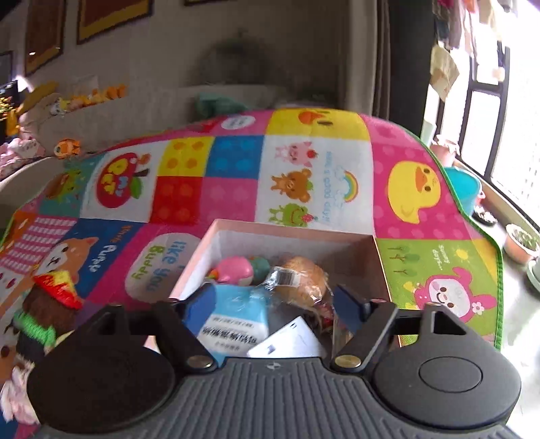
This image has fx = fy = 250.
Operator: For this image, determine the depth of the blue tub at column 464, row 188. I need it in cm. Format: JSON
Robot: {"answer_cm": 90.6}
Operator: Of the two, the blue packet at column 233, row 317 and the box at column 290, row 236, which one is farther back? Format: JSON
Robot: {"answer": "box"}
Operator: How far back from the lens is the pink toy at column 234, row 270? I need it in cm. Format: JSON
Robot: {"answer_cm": 27.6}
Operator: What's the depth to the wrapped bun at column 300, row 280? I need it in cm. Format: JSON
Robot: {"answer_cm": 24.3}
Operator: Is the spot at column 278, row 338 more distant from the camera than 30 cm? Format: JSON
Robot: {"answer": false}
